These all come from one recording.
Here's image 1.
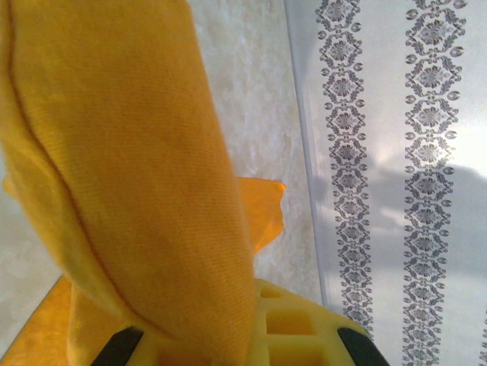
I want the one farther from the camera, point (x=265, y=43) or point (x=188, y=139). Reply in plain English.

Looks like point (x=265, y=43).

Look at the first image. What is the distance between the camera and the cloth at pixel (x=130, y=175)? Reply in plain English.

Around 6.1 cm.

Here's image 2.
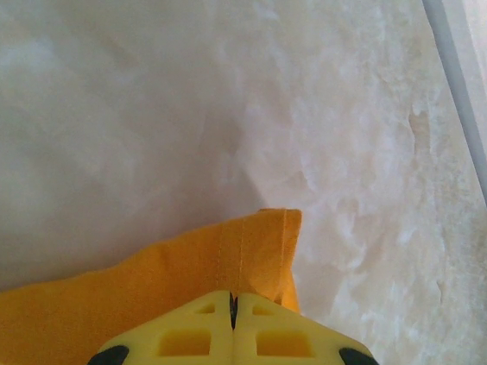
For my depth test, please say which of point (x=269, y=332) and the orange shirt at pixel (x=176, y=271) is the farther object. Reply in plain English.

The orange shirt at pixel (x=176, y=271) sits farther back.

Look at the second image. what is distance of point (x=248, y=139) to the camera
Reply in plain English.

Roughly 15.5 cm from the viewpoint.

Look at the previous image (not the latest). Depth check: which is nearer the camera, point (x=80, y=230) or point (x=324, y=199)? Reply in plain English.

That's point (x=80, y=230).

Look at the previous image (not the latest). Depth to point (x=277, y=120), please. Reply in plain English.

Its depth is about 48.9 cm.

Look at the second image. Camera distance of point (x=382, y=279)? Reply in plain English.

24.2 cm from the camera.

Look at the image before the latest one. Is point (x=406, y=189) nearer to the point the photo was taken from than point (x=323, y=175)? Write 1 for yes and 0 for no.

1

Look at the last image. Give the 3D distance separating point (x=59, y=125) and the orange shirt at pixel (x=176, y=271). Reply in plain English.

approx 6.2 cm

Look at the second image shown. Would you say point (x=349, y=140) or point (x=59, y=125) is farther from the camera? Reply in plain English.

I'd go with point (x=349, y=140).

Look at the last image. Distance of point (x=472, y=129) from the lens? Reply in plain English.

Looks like 32.0 cm.

